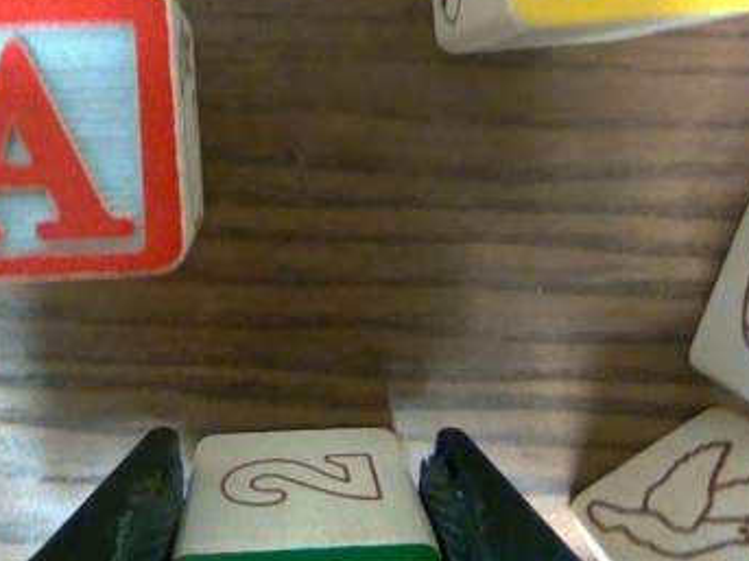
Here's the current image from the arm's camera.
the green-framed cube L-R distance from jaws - 0.2cm right
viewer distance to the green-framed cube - 8.1cm
